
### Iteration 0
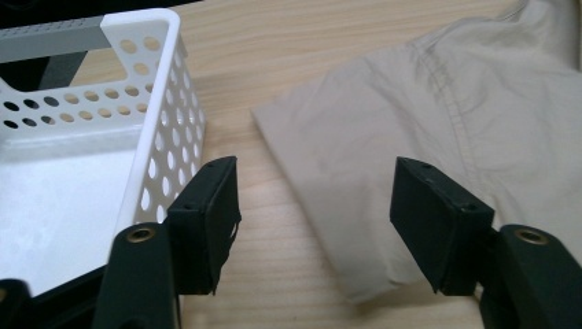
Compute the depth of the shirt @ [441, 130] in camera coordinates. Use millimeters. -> 177 millimeters
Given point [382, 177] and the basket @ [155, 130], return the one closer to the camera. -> the basket @ [155, 130]
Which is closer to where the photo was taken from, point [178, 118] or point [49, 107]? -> point [178, 118]

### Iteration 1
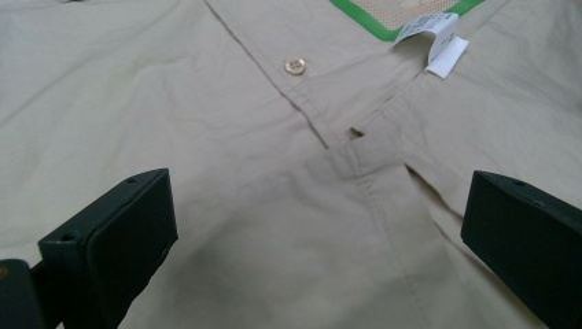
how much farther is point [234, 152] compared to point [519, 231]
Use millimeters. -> 58 millimeters
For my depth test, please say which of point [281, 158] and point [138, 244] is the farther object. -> point [281, 158]
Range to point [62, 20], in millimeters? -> 166 millimeters
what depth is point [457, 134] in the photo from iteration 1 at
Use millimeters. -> 130 millimeters
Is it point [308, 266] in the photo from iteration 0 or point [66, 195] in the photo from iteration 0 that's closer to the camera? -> point [308, 266] in the photo from iteration 0
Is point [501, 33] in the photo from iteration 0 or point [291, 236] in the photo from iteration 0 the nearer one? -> point [291, 236] in the photo from iteration 0
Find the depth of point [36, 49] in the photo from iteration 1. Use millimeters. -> 155 millimeters
